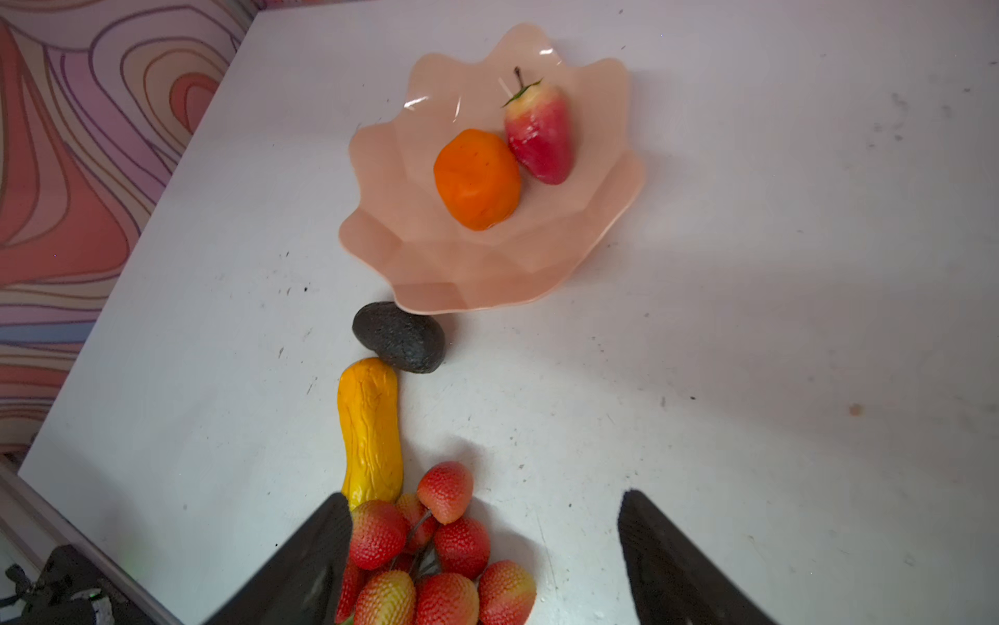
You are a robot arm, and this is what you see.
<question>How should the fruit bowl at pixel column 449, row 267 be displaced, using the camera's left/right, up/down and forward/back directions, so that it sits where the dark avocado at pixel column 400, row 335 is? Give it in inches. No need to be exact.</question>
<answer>Left: 1 inch, down: 2 inches and back: 1 inch</answer>
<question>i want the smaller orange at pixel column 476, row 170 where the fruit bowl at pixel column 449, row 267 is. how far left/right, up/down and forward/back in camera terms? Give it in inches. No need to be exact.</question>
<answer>Left: 1 inch, down: 3 inches and forward: 1 inch</answer>
